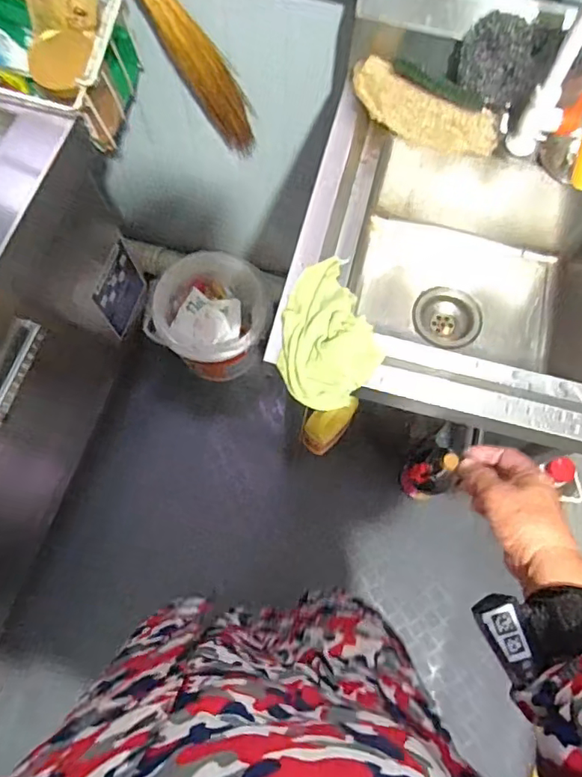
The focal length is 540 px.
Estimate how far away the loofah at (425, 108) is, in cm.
72.8
